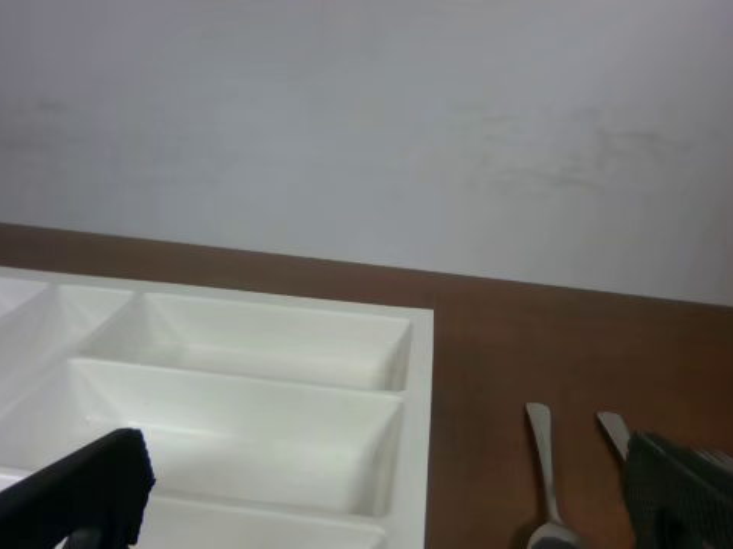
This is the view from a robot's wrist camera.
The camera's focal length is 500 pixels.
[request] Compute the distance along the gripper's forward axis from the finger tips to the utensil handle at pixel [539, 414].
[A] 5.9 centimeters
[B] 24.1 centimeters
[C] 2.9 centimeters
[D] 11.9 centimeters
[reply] B
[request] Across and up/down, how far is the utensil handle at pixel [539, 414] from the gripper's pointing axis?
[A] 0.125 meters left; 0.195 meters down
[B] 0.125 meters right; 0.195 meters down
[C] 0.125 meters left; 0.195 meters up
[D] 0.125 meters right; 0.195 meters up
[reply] B
